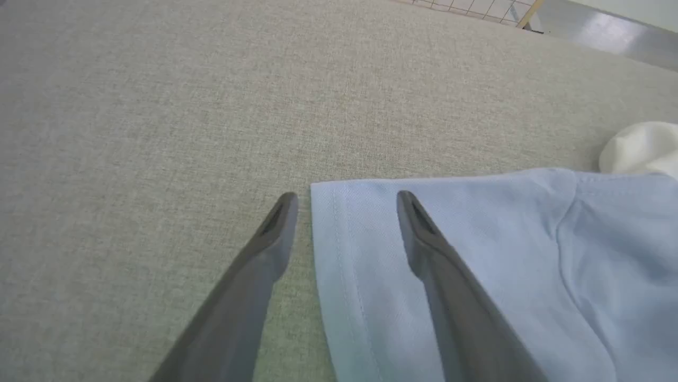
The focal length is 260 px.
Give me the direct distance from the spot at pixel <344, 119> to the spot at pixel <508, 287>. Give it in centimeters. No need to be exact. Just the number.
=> 13
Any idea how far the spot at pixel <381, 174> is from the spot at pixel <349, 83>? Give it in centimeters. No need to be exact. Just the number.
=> 7
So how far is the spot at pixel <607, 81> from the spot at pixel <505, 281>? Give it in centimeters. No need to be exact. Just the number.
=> 22
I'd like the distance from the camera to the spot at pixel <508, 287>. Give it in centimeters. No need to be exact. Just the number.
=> 14
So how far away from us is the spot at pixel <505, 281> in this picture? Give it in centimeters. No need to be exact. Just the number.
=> 14
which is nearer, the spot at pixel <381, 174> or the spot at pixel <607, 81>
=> spot at pixel <381, 174>
